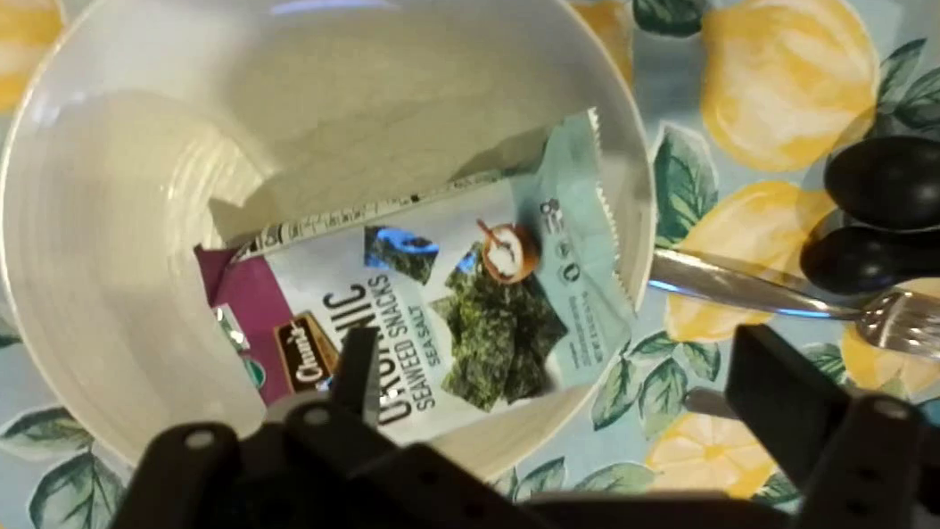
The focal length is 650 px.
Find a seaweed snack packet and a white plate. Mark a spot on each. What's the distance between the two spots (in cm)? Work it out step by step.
Seaweed snack packet: at (473, 268), depth ≈ 20.9 cm
White plate: at (338, 63), depth ≈ 21.5 cm
Gap across the image ≈ 8.1 cm
Depth gap = 21.5 - 20.9 = 0.6 cm
Straight-line distance = sqrt(gap across the image^2 + depth gap^2) = sqrt(8.1^2 + 0.6^2) = 8.1 cm
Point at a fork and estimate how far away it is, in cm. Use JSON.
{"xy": [905, 322], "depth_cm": 31.8}
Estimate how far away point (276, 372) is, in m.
0.206
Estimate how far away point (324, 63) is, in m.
0.214
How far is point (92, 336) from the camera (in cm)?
21.6
